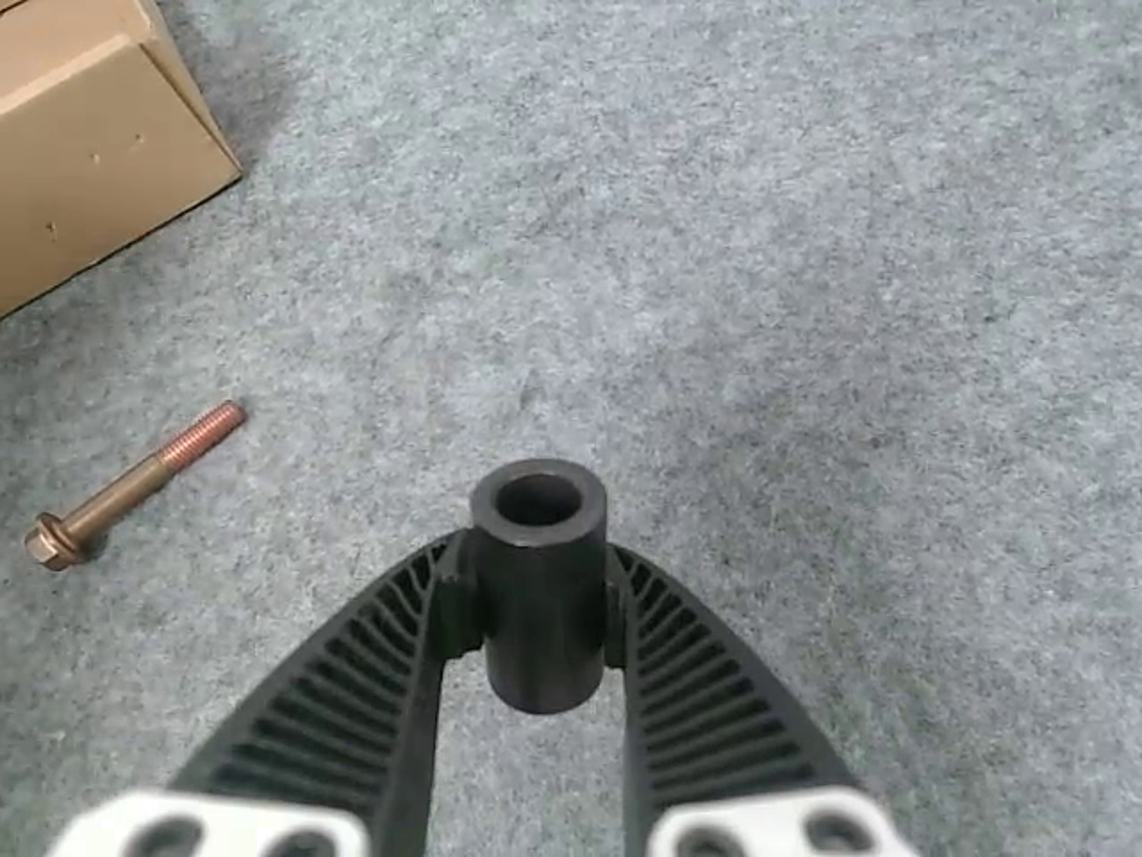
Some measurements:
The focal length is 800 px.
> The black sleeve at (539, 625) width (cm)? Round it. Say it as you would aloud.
Two centimetres
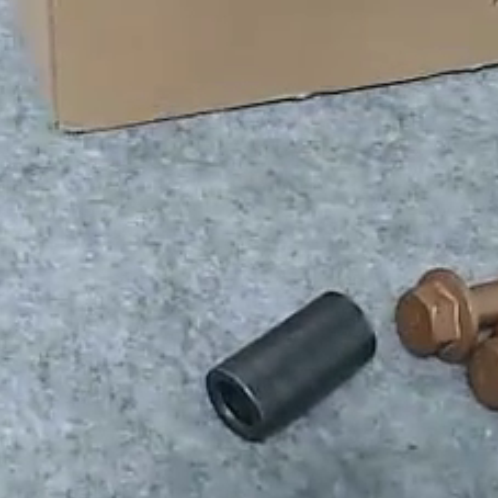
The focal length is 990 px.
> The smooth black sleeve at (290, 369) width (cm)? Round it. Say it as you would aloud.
Two centimetres
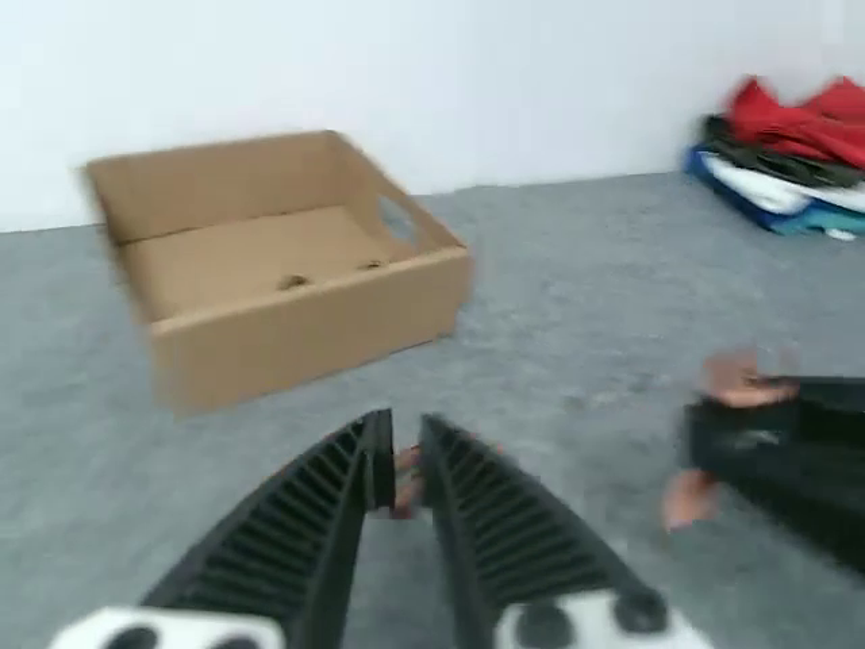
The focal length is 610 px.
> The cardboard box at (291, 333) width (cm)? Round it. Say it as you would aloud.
Twenty centimetres
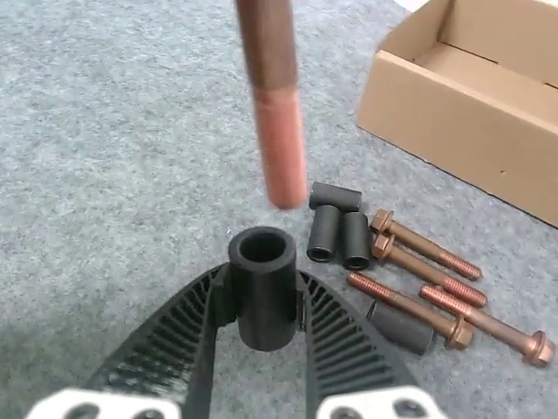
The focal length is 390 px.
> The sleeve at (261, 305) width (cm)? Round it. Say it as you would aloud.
Two centimetres
